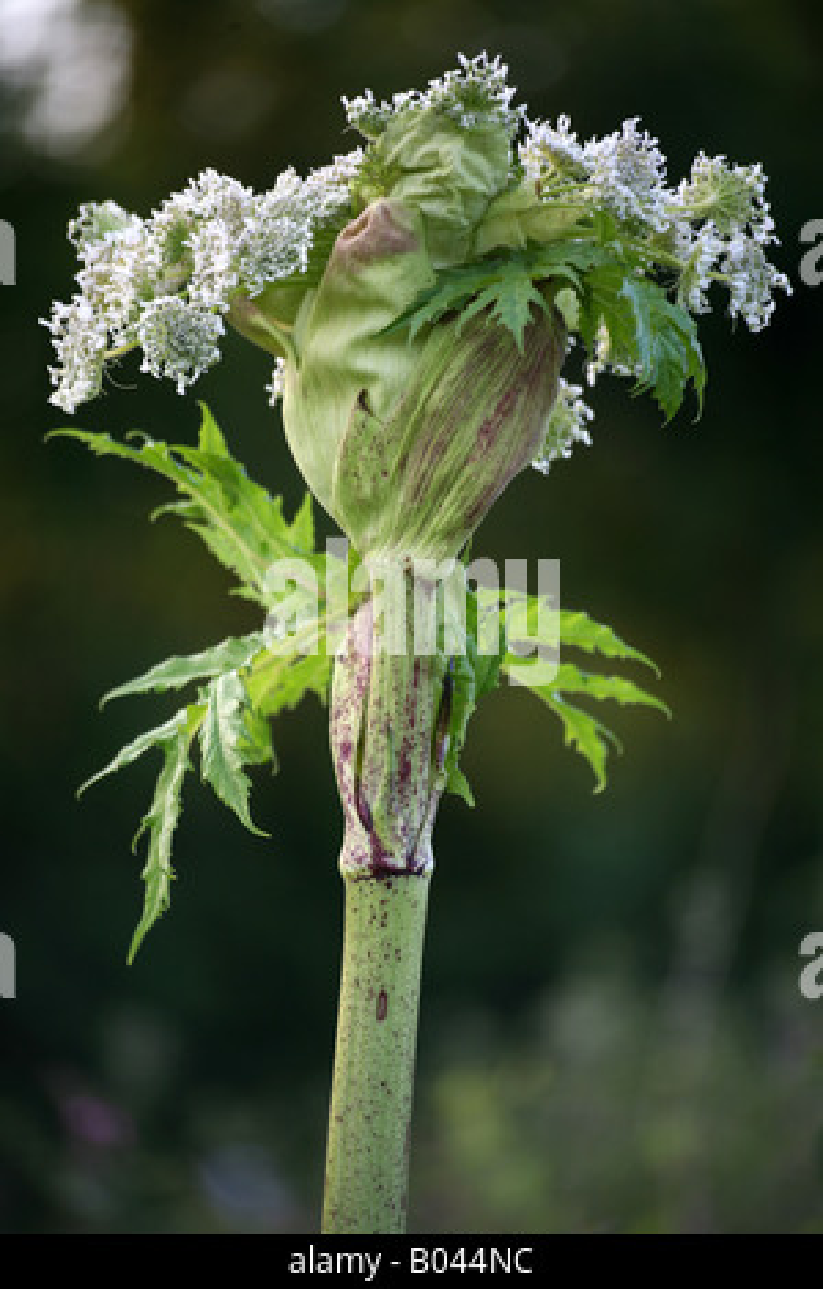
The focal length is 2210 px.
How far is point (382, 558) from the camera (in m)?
0.95
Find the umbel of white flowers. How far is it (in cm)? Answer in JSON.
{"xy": [462, 226], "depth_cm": 94.5}
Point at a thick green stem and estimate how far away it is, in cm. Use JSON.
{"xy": [374, 1054], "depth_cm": 92.7}
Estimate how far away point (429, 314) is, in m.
0.91
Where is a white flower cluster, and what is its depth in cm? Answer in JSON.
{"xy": [185, 272], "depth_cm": 95.9}
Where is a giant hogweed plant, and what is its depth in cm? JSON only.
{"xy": [410, 467], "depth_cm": 94.4}
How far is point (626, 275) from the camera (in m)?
0.93
